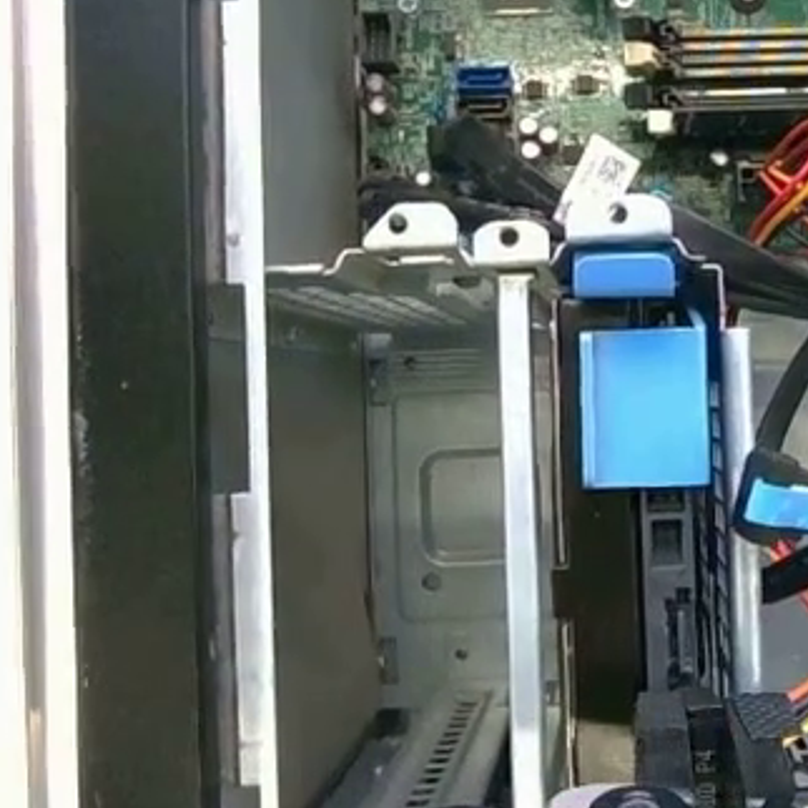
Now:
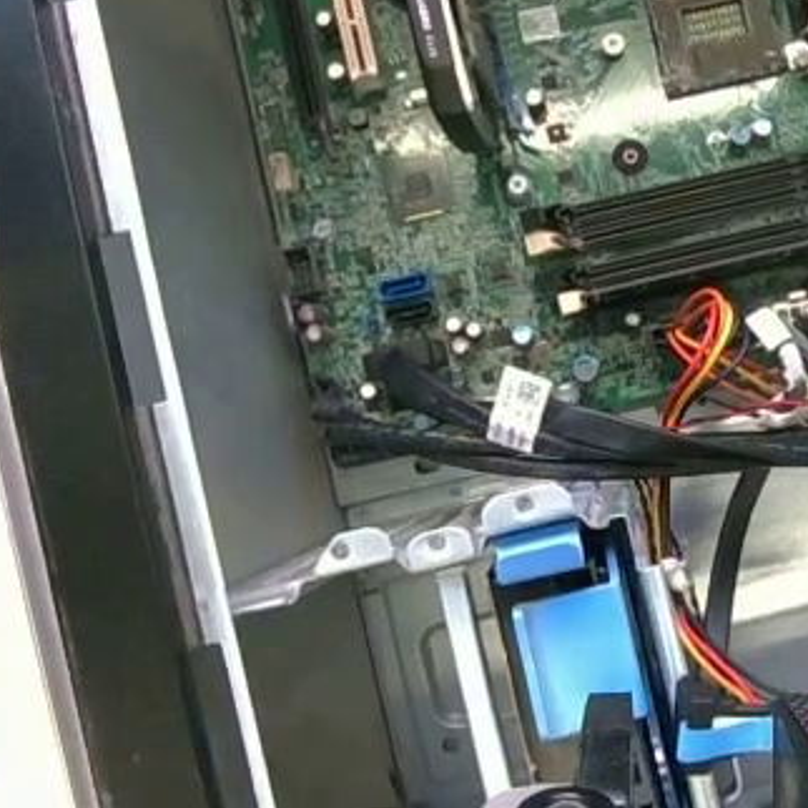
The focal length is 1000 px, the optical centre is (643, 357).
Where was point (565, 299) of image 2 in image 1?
[655, 117]
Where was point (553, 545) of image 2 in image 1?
[642, 259]
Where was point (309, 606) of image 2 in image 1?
[319, 379]
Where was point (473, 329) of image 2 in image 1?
[547, 136]
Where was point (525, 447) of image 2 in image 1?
hidden
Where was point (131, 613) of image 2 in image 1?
[152, 220]
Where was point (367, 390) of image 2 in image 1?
[423, 177]
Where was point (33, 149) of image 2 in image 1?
out of view
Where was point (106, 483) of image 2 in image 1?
[154, 66]
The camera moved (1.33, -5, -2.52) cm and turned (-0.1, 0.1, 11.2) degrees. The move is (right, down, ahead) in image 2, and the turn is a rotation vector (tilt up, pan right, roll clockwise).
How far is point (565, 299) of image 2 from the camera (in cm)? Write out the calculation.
Match in image 1: (655, 117)
Lens distortion: small
Corrected for the turn = (655, 117) rotated by (0.1, -0.1, -11.2) degrees = (606, 118)
Shift in y = 118 − 299 = -181 px
Pixels from centre = 118 − 357 = -239 px
Depth = (focal length × move down − pixels from centre × move ahead) / shift = (1000 × (-5) − (-239) × (-2.52)) / (-181) = (-5000 − 602.28) / (-181) = -5602.28 / (-181) = 31.0 cm
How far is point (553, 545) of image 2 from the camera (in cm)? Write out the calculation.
Match in image 1: (642, 259)
Lens distortion: small
Corrected for the turn = (642, 259) rotated by (0.1, -0.1, -11.2) degrees = (621, 259)
Shift in y = 259 − 545 = -286 px
Pixels from centre = 259 − 357 = -98 px
Depth = (focal length × move down − pixels from centre × move ahead) / shift = (1000 × (-5) − (-98) × (-2.52)) / (-286) = (-5000 − 246.96) / (-286) = -5246.96 / (-286) = 18.3 cm
